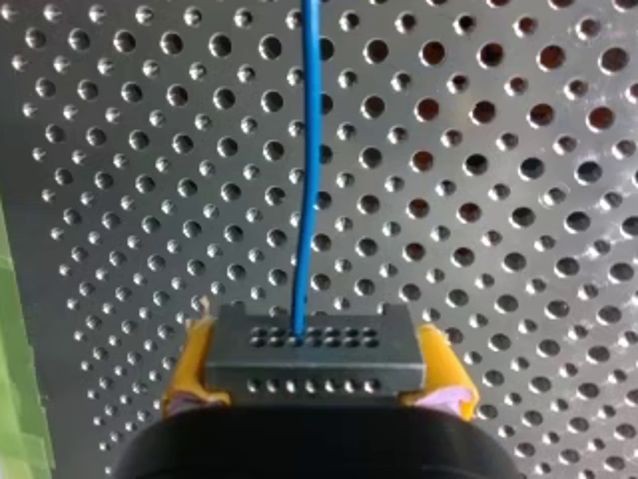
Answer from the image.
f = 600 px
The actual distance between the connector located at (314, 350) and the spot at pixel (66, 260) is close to 22.7 cm.
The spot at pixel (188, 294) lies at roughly 29.0 cm from the camera.
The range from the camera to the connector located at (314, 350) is 10.6 cm.
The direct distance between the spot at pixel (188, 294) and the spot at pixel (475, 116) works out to 15.5 cm.
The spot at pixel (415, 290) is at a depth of 26.7 cm.
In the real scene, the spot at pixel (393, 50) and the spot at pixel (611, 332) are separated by 14.7 cm, point to point.
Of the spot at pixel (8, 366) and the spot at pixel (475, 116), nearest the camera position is the spot at pixel (475, 116).
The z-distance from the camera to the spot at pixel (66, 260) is 29.6 cm.
